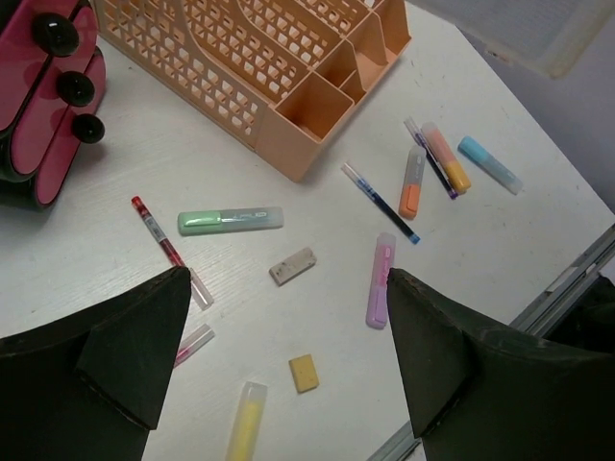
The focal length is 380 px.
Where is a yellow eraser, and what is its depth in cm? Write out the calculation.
Position in the image: (302, 365)
Edge pixels: (299, 358), (309, 390)
Apparent size = √((309 - 299)² + (390 - 358)²) = 34 px
Actual size ≈ 3.3 cm
Distance from the camera = focal length × actual size / apparent size = 380 × 3.3 / 34 = 36.9 cm
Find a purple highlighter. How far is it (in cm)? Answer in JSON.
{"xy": [377, 317], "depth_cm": 42.8}
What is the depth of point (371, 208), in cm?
49.7
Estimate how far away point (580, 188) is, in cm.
64.1
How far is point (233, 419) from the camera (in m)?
0.359
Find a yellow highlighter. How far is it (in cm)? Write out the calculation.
Position in the image: (242, 442)
Edge pixels: (234, 420), (259, 426)
Apparent size = √((259 - 234)² + (426 - 420)²) = 26 px
Actual size ≈ 2.4 cm
Distance from the camera = focal length × actual size / apparent size = 380 × 2.4 / 26 = 35.1 cm
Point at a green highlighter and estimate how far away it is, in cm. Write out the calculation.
Position in the image: (214, 221)
Edge pixels: (177, 224), (283, 216)
Apparent size = √((283 - 177)² + (224 - 216)²) = 106 px
Actual size ≈ 11.8 cm
Distance from the camera = focal length × actual size / apparent size = 380 × 11.8 / 106 = 42.3 cm
